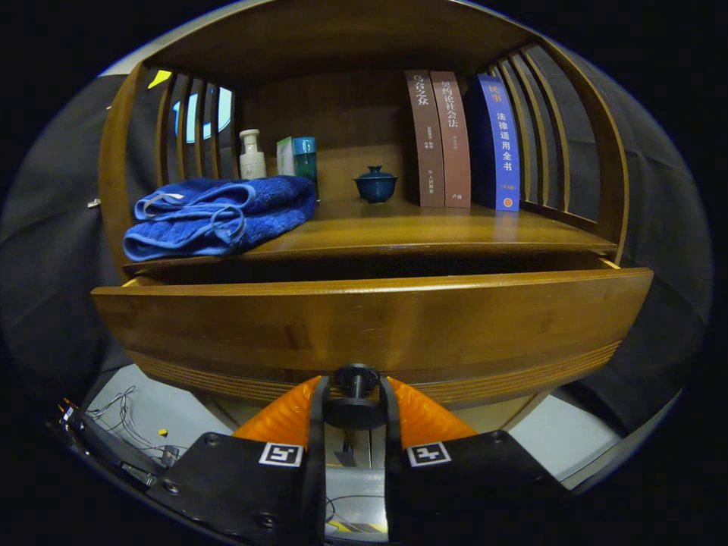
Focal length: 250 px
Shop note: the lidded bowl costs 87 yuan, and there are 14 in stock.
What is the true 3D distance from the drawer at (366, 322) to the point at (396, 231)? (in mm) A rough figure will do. 105 mm
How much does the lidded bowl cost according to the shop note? 87 yuan
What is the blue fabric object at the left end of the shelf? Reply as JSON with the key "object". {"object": "folded towel"}
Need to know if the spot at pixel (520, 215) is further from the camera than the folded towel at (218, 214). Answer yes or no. Yes
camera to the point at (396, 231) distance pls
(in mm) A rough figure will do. 202 mm
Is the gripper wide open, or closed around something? Closed around a dark knob
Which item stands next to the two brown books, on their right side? A thick blue book stands to the right of the two brown books.
